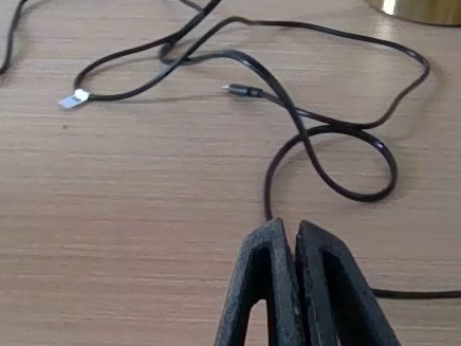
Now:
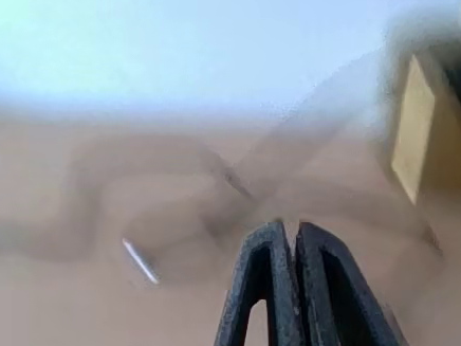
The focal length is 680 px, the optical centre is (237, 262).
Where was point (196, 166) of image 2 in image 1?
out of view
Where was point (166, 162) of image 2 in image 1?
out of view
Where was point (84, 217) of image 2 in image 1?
[7, 47]
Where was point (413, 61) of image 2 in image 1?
out of view
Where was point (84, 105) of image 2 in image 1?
out of view
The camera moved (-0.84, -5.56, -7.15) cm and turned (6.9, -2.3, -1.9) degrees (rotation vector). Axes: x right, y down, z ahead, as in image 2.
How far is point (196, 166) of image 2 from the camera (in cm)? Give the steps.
Same point in image 1: out of view, so can't triangulate
Depth by eye: about 59.0 cm
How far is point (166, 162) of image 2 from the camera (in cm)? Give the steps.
Same point in image 1: out of view, so can't triangulate
Depth by eye: about 59.5 cm
